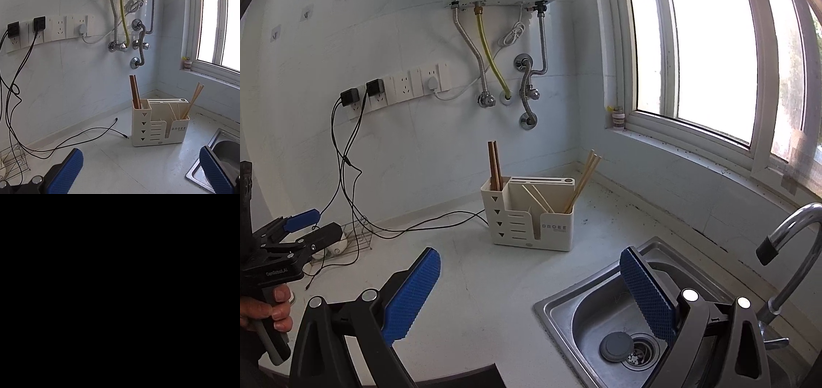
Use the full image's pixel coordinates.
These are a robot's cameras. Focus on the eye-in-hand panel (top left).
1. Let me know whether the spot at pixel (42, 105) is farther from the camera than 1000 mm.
no
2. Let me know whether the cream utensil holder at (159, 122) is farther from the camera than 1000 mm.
no
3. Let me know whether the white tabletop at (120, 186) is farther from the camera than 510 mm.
no
